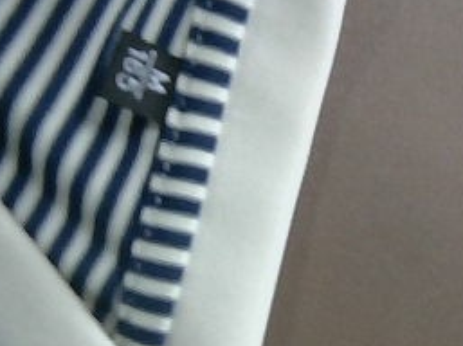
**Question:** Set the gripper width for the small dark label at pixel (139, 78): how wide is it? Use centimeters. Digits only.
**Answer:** 1.3

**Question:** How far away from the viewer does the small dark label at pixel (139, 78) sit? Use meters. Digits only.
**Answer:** 0.163

